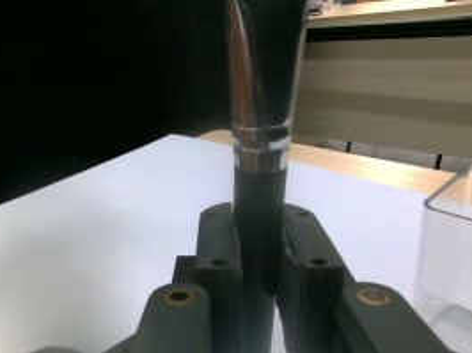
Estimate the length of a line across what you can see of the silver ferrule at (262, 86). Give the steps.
Physical size ~ 1.1 cm
Edge pixels: (231, 86), (295, 86)
Size in pixels = 295 - 231 = 64 px
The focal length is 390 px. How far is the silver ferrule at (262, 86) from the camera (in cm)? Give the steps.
Depth = focal length * physical size / size in pixels = 390 * 1.1 / 64 = 6.7 cm
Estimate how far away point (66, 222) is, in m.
0.44
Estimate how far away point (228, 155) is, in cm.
53.5
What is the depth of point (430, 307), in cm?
19.8
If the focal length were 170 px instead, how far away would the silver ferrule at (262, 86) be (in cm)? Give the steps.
Depth = focal length * physical size / size in pixels = 170 * 1.1 / 64 = 2.9 cm
